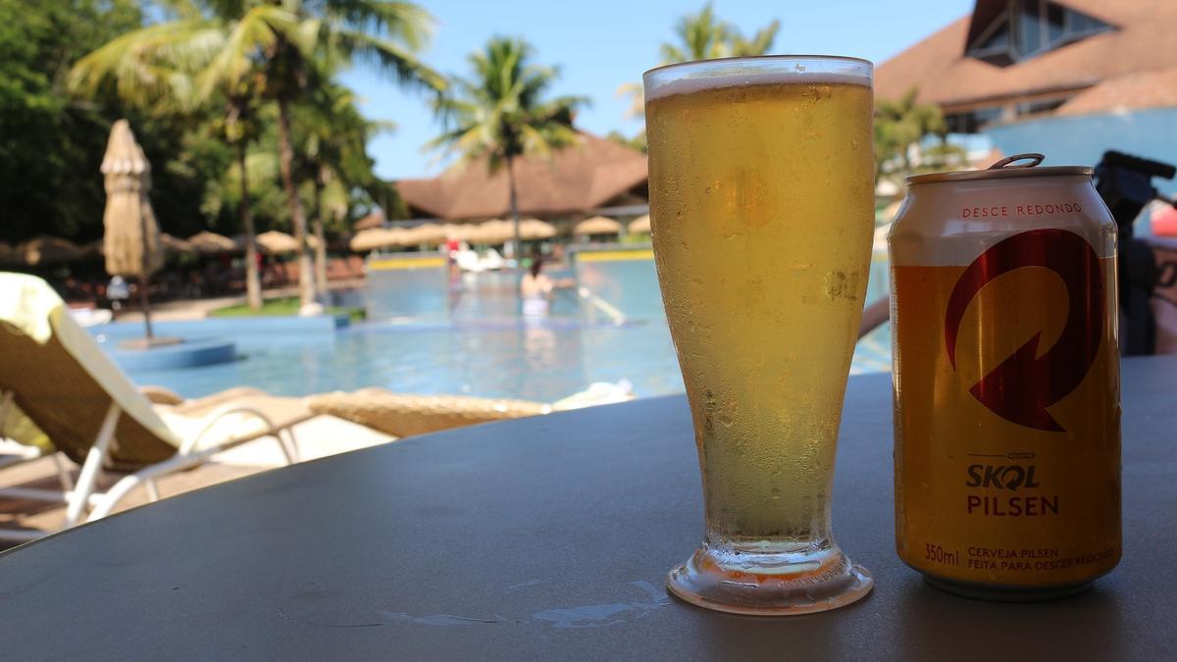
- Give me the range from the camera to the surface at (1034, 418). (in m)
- Roughly 0.485 meters
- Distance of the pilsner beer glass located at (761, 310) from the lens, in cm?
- Roughly 48.9 centimeters
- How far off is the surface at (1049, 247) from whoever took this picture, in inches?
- Roughly 19.1 inches
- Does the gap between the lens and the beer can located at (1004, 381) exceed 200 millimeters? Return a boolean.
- True
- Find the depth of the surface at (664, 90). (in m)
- Roughly 0.490 meters
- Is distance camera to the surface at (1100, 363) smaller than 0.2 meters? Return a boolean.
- False
